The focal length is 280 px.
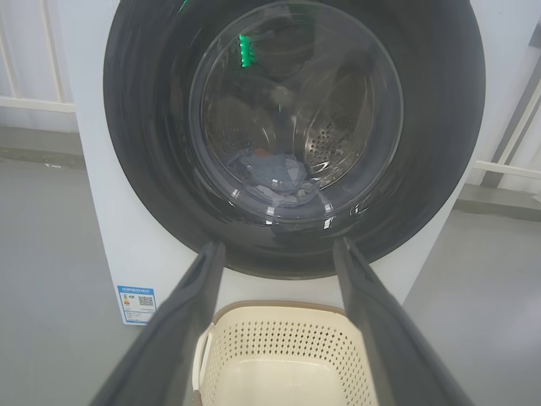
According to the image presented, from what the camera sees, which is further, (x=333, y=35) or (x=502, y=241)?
(x=502, y=241)

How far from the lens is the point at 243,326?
548 mm

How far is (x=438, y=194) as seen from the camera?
15.71 inches

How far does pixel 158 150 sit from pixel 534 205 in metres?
2.006

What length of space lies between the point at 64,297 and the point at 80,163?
727 millimetres

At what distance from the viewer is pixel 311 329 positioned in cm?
55.9

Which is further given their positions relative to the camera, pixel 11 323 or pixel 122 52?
pixel 11 323

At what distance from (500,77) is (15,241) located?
1194 mm

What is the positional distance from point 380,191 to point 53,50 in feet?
4.433

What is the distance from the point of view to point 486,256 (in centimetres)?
105.4

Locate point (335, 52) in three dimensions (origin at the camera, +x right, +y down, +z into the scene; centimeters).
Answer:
(8.4, -19.4, 35.5)

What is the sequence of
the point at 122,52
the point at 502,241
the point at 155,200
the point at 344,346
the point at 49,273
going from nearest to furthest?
the point at 122,52 < the point at 155,200 < the point at 344,346 < the point at 49,273 < the point at 502,241

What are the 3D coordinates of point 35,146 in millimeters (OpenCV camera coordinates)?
(-981, -237, 1177)

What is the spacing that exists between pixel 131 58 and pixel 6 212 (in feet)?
3.077

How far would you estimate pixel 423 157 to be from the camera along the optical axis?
38.8 cm

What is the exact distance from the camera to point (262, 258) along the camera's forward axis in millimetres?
458

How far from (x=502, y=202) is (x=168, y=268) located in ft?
5.751

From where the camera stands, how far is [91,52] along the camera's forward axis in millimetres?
355

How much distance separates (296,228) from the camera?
45.2 centimetres

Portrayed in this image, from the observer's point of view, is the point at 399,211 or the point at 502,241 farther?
the point at 502,241

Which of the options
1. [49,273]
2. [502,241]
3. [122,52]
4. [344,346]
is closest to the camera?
[122,52]

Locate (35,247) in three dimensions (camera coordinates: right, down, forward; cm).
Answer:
(-66.9, 12.8, 79.3)

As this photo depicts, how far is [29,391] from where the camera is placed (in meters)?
0.473
